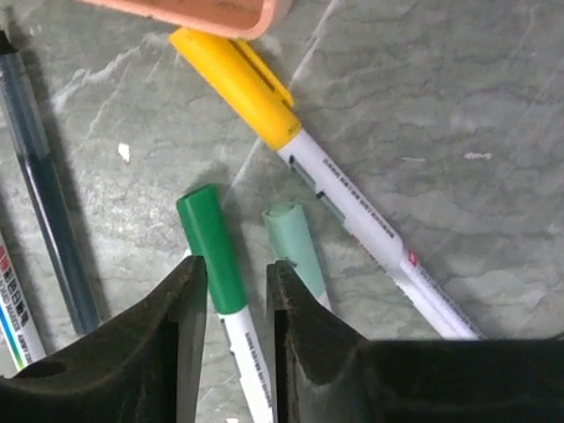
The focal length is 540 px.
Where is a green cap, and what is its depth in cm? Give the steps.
Pixel: (198, 205)
Endpoints: (194, 191), (229, 314)
Size in the image = √((229 - 194)² + (314 - 191)²) = 128 px
True size ≈ 4.1 cm
Distance = focal length × true size / size in the image = 540 × 4.1 / 128 = 17.3 cm
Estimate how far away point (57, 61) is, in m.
0.16
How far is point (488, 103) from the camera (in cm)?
14.5
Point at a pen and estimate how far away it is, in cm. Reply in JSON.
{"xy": [8, 66], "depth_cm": 15.4}
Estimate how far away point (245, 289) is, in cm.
17.8
